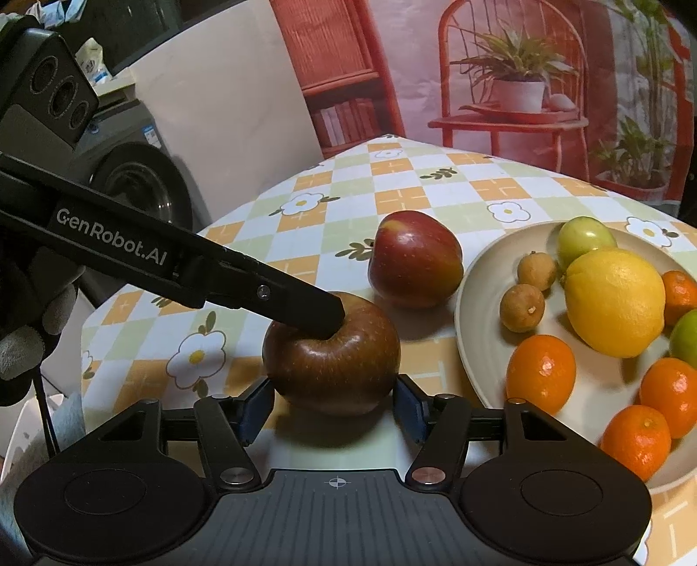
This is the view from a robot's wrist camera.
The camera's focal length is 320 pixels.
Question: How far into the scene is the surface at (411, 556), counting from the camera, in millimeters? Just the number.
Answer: 36

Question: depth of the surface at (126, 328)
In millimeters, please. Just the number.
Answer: 298

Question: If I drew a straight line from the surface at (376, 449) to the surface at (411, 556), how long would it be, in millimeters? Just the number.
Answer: 121

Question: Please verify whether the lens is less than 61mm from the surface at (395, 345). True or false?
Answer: false

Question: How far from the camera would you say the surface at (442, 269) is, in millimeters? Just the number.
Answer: 172

